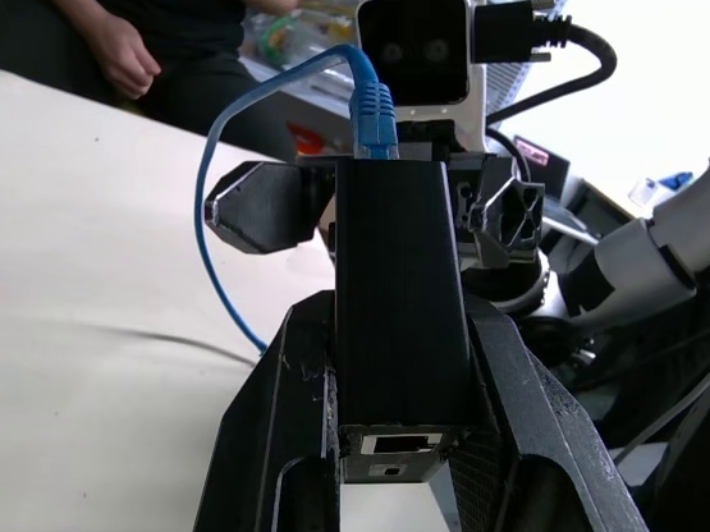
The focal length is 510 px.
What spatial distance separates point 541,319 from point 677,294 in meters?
0.085

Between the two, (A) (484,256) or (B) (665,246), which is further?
(B) (665,246)

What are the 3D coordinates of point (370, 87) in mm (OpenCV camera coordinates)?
(3, -38, 106)

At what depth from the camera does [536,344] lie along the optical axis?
1.245ft

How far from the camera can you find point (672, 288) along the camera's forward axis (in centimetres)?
32.9

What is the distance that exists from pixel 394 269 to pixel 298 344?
20mm

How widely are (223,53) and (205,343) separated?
745mm

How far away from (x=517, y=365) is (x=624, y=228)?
1.111 feet

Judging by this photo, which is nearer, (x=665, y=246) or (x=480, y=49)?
(x=480, y=49)

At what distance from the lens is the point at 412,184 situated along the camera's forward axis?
0.301ft

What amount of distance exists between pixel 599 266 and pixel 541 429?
13.28 inches

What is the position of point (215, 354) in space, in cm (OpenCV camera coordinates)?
(-9.3, 6.0, 33.5)

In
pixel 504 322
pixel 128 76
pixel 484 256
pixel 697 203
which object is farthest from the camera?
pixel 128 76

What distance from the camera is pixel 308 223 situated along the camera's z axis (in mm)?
174

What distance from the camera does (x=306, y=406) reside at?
0.064 meters

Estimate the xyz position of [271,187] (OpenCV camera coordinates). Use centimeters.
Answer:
(-2.2, -2.1, 13.1)

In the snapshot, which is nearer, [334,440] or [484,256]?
[334,440]

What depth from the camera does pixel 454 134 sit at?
0.675 ft

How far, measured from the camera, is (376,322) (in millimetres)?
76

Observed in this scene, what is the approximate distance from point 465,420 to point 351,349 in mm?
19

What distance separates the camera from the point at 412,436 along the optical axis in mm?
73

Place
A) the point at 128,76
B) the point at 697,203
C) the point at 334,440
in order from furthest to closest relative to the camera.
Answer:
the point at 128,76
the point at 697,203
the point at 334,440

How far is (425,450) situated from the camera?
0.078m
